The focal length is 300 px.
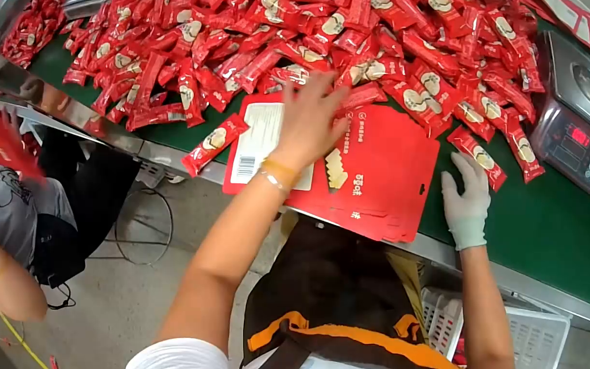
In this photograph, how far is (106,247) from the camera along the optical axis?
1.258m

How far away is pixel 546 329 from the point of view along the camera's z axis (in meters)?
0.662

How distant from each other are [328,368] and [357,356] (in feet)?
0.114

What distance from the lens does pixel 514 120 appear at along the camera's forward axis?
465mm

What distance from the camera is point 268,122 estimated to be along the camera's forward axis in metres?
0.542

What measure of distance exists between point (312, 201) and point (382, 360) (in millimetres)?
304

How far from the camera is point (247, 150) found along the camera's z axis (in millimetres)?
533

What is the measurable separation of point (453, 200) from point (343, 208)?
18.2cm

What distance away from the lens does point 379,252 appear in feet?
1.927

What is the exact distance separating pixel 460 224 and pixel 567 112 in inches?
14.47

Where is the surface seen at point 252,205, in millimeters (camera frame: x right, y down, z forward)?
(-56, 28, 391)

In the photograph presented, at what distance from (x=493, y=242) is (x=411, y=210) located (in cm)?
18.0

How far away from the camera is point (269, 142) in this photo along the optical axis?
534 mm

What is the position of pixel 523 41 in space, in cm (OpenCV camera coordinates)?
(45.7, -31.9, 42.2)

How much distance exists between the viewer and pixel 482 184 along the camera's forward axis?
407 mm

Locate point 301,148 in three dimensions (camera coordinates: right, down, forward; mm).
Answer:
(9, -50, 414)

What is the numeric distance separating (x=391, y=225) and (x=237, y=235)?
0.250 m

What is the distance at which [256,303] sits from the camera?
1.721 feet
